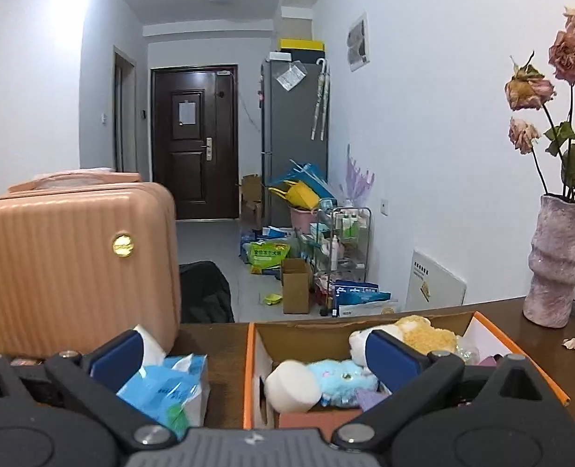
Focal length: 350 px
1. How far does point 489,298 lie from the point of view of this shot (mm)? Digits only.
1005
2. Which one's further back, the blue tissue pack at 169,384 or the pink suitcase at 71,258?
pink suitcase
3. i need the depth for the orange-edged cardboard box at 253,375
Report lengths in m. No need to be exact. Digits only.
0.33
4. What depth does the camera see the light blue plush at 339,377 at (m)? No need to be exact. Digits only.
0.37
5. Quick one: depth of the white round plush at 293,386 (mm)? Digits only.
341
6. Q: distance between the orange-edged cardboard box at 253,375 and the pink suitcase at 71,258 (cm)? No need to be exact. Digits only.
25
